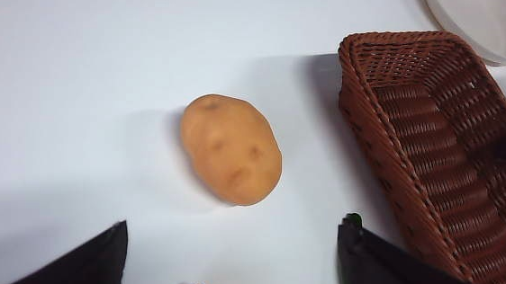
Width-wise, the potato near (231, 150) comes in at 68 mm.
